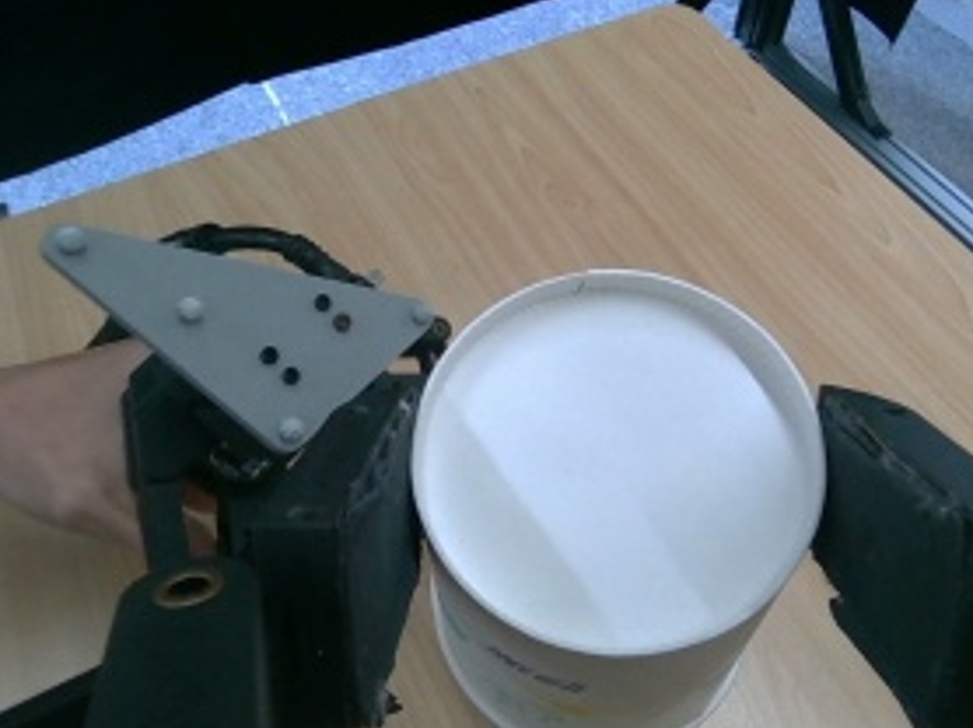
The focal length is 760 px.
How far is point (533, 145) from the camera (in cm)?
53.1
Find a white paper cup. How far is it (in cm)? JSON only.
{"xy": [617, 456], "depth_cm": 9.2}
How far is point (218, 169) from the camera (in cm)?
51.8
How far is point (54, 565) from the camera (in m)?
0.369
